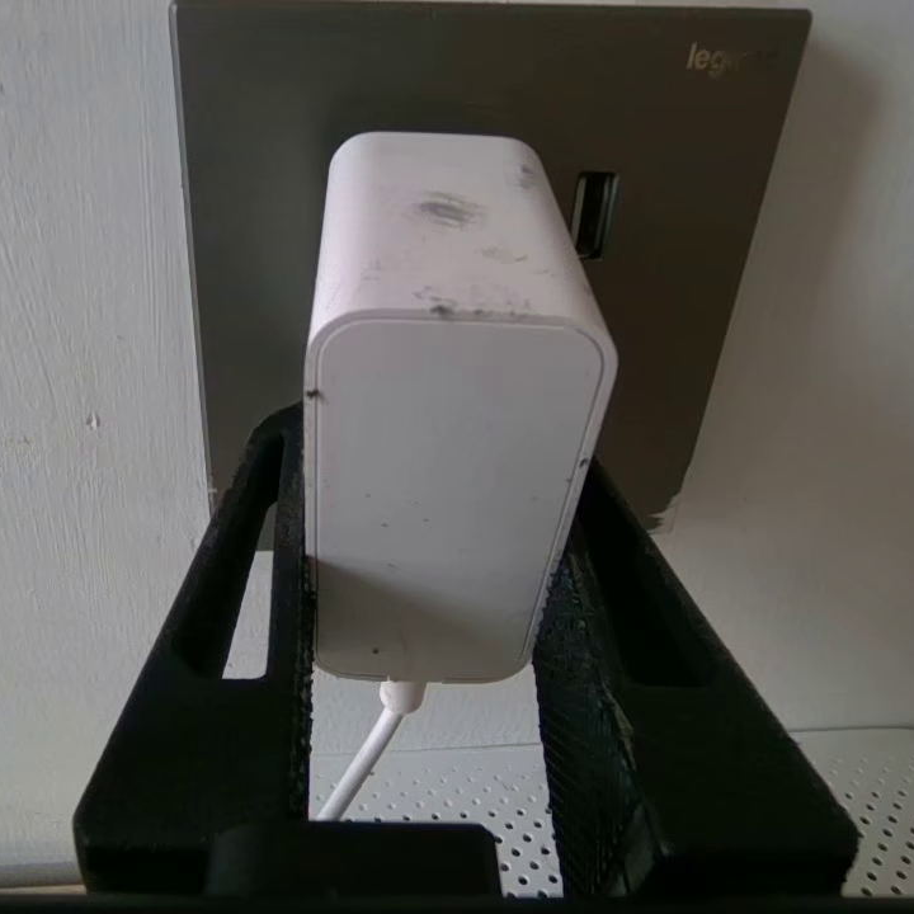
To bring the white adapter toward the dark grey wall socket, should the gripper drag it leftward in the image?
no
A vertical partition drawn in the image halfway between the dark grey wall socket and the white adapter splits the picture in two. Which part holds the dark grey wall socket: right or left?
right
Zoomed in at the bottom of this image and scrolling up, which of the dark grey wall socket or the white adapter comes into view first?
the white adapter
